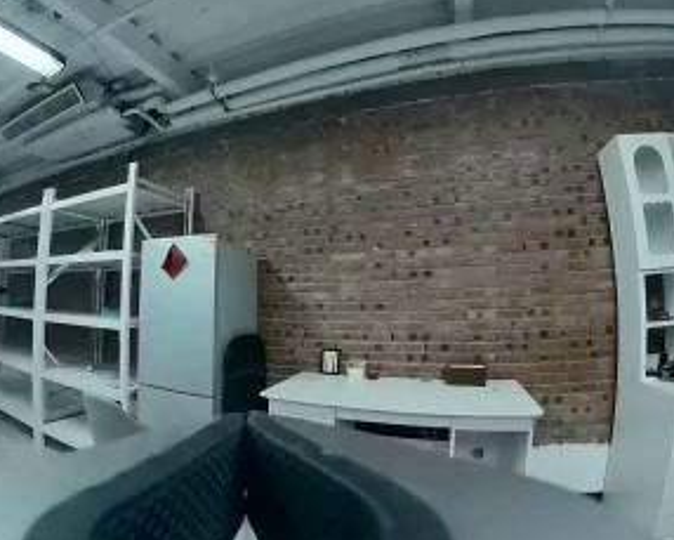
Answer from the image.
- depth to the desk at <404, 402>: 1.55 meters
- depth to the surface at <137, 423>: 1.18 meters
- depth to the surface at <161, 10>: 1.60 meters
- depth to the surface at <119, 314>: 1.87 meters
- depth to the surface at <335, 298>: 2.14 meters
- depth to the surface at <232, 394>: 1.74 meters
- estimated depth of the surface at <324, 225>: 2.18 meters
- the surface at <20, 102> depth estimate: 2.07 meters
